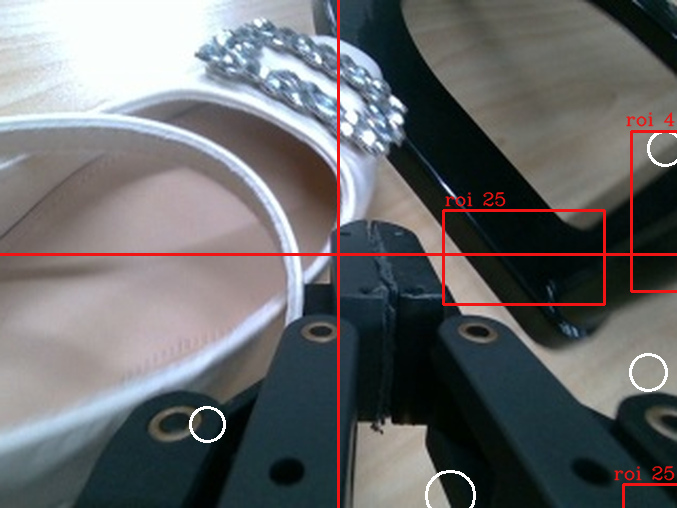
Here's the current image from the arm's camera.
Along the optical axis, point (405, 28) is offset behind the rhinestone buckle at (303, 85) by 0.059 m.
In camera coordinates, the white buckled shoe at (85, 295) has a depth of 0.122 m.
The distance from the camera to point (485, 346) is 0.072 m.
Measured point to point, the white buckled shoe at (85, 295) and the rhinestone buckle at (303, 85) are 0.089 m apart.
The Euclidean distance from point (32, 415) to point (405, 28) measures 0.197 m.
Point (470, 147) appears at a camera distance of 0.179 m.
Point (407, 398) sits 0.086 m from the camera.
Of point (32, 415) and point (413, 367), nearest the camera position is point (413, 367).
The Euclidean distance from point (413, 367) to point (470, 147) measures 0.119 m.
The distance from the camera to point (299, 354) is 0.069 m.
